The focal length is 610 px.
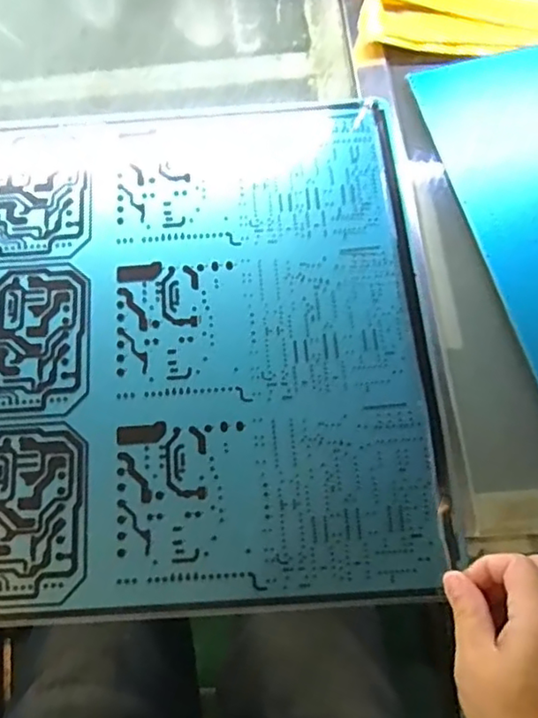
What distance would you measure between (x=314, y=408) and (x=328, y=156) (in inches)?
8.41

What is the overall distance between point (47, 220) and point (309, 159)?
219mm

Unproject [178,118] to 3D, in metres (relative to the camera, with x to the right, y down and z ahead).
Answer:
(-0.078, -0.204, 0.524)

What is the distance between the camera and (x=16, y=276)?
0.462 m

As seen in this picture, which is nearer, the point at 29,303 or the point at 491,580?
the point at 491,580

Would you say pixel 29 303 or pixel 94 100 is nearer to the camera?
pixel 29 303

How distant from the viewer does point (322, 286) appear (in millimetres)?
470

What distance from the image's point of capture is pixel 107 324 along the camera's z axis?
45.1cm

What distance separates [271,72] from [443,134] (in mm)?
158

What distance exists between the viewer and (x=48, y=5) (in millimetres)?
692

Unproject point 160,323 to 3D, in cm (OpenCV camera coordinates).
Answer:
(-8.3, -2.7, 45.5)

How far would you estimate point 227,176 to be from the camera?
50.1 centimetres

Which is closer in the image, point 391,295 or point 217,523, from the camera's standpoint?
point 217,523

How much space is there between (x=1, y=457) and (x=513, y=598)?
34.1 centimetres

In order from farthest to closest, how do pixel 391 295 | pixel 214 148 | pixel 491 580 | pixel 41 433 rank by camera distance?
pixel 214 148
pixel 391 295
pixel 41 433
pixel 491 580

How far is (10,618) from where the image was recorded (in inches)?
14.89

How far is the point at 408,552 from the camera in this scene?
0.402 m

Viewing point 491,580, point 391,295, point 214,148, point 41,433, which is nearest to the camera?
point 491,580

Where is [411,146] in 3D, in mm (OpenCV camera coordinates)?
(114, -172, 514)

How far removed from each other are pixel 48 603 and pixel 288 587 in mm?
158

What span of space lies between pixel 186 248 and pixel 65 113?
6.81 inches

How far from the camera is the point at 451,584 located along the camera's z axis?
0.385m

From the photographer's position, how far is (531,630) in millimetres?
336
